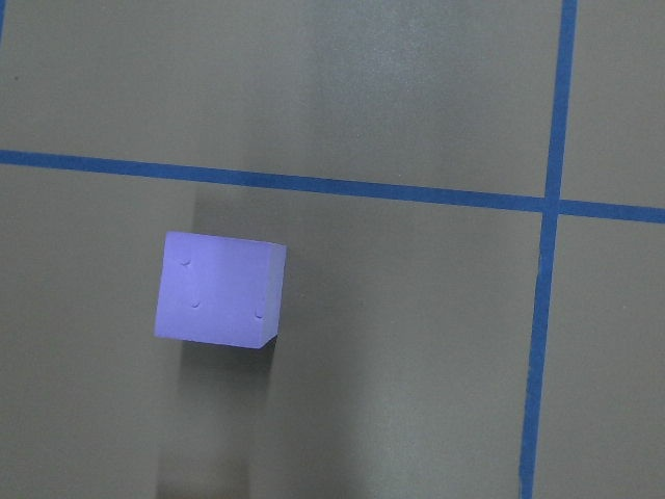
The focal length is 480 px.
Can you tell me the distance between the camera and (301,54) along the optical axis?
0.33 m

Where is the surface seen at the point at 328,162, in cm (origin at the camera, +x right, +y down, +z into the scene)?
(-0.3, -5.8, 32.9)

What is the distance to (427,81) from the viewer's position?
0.33 m

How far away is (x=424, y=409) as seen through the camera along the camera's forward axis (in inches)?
12.62

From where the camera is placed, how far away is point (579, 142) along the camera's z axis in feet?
1.05

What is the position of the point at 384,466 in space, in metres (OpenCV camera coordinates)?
(0.035, 0.146, 0.321)

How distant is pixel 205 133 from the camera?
1.094 feet

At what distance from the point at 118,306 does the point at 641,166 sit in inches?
14.43

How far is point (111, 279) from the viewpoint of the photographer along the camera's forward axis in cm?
33.4

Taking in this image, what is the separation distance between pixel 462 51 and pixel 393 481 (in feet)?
0.96

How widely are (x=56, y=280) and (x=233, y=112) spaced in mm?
171

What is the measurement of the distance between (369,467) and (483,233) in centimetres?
17.5

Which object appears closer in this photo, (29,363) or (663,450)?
(663,450)

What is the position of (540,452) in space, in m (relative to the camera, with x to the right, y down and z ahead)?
(0.138, 0.136, 0.316)

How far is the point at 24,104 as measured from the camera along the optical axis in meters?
0.34

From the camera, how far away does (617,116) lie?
0.32m

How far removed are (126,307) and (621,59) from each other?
0.38 m

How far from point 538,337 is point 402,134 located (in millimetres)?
163

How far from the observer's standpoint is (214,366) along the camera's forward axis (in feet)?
1.08
